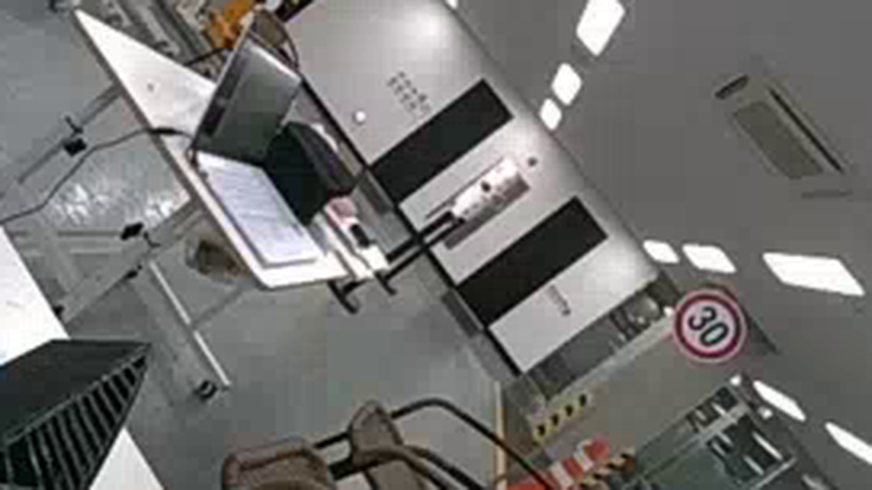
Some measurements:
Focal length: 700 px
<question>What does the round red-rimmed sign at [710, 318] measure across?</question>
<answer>Probably around 0.48 m.</answer>
